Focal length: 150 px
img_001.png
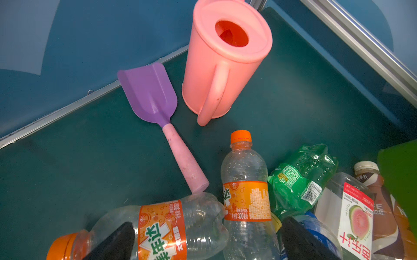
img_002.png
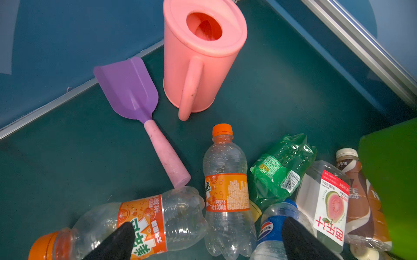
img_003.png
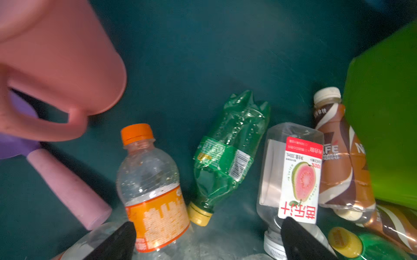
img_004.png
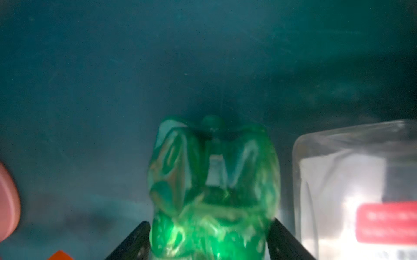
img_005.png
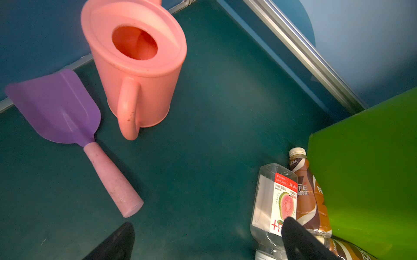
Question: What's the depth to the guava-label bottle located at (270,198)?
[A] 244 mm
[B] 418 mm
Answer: [A] 244 mm

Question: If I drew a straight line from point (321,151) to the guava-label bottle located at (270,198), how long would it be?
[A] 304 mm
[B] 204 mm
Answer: [B] 204 mm

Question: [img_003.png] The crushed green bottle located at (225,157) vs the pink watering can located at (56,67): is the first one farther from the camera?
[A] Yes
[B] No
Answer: [A] Yes

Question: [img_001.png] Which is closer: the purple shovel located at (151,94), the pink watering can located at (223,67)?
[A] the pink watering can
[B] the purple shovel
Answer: [A] the pink watering can

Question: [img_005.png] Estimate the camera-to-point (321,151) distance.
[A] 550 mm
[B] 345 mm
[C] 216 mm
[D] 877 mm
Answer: [B] 345 mm

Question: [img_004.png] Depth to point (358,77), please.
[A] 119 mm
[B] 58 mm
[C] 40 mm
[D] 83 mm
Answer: [D] 83 mm

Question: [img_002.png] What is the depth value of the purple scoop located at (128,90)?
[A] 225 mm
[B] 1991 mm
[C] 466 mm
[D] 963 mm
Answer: [A] 225 mm

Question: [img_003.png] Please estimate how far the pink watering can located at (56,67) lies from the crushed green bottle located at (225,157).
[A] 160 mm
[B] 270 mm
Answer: [A] 160 mm

